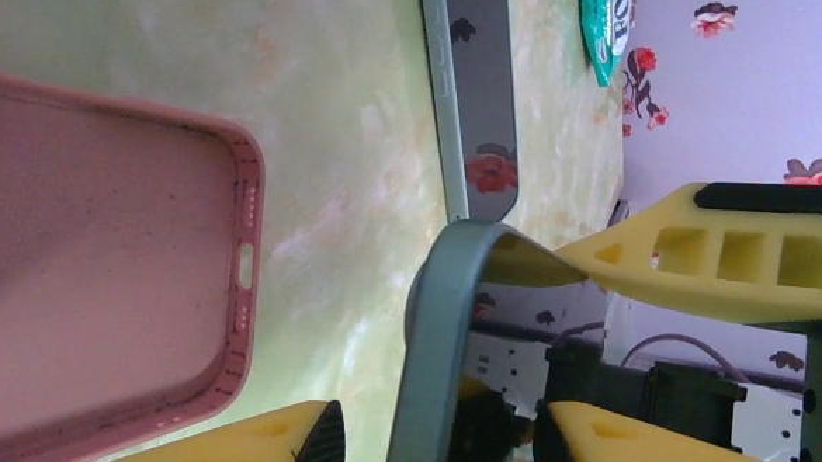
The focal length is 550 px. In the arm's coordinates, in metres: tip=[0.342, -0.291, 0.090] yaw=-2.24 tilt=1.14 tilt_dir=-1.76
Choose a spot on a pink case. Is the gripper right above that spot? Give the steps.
Pink case: at (122, 202)
Where the gripper would land: (160, 330)
Offset right in the picture ≈ -0.009 m
Offset up in the picture ≈ 0.031 m
Picture right, in the arm's axes = (cos(yaw), sin(yaw)) = (cos(-2.24), sin(-2.24)) = (-0.620, -0.784)
Picture up, in the arm's axes = (-sin(yaw), cos(yaw)) = (0.784, -0.620)
Move = offset right · picture right + offset up · picture up = -0.009 · (-0.620, -0.784) + 0.031 · (0.784, -0.620) = (0.030, -0.012) m
Goal = tip + move = (0.342, -0.291) + (0.030, -0.012) = (0.372, -0.303) m
Length of the move = √(0.030² + (-0.012)²) = 0.032 m
Lined up (within 0.02 m)? 0.032 ≥ 0.02, so no
